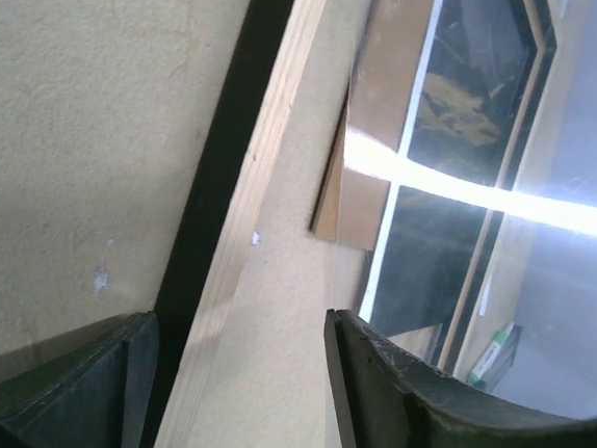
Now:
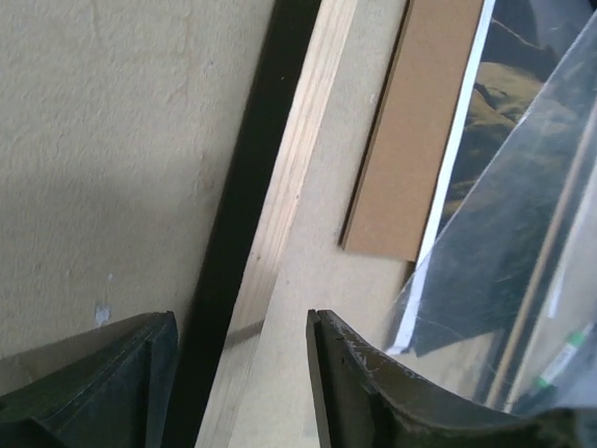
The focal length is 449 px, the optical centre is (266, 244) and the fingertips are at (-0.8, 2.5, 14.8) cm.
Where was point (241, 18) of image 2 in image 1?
[234, 7]
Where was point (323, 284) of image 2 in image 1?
[296, 266]
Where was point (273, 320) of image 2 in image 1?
[249, 300]
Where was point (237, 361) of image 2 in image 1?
[210, 338]
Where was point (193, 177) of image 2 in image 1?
[188, 151]
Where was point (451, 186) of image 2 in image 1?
[402, 184]
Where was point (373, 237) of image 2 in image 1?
[339, 225]
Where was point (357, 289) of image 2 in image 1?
[323, 274]
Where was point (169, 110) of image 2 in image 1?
[170, 85]
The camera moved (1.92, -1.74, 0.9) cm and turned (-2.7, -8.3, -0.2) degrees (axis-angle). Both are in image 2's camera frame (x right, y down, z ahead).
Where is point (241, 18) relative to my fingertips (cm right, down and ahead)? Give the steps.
Same point in image 1: (234, 7)
Lens distortion: small
Corrected for the turn = (234, 7) rotated by (2.7, 8.3, 0.2) degrees = (300, -21)
Shift in x = 300 - 241 = 59 px
Pixels from centre = 300 - 266 = 34 px
Depth = (focal length * move right - pixels from centre * move ahead) / shift = (449 * 1.92 - 34 * 0.9) / 59 = (862.08 - 30.6) / 59 = 831.48 / 59 = 14.1 cm
Right of the camera = (x - centre x) * depth / focal length = (241 - 266) * 14.1 / 449 = -0.8 cm
Down from the camera = (y - centre y) * depth / focal length = (18 - 244) * 14.1 / 449 = -7.1 cm
Offset = (right, down, depth) - fingertips = (-0.8, -7.1, 14.1) - (-0.8, 2.5, 14.8) = (0.0, -9.6, -0.7) cm
Between the fingers? no
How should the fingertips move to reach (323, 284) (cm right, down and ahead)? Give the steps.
Same point in image 1: (296, 266)
Lens distortion: small
Corrected for the turn = (296, 266) rotated by (2.7, 8.3, 0.2) degrees = (362, 245)
Shift in x = 362 - 323 = 39 px
Pixels from centre = 362 - 266 = 96 px
Depth = (focal length * move right - pixels from centre * move ahead) / shift = (449 * 1.92 - 96 * 0.9) / 39 = (862.08 - 86.4) / 39 = 775.68 / 39 = 19.9 cm
Right of the camera = (x - centre x) * depth / focal length = (323 - 266) * 19.9 / 449 = 2.5 cm
Down from the camera = (y - centre y) * depth / focal length = (284 - 244) * 19.9 / 449 = 1.8 cm
Offset = (right, down, depth) - fingertips = (2.5, 1.8, 19.9) - (-0.8, 2.5, 14.8) = (3.3, -0.7, 5.1) cm
Between the fingers? no
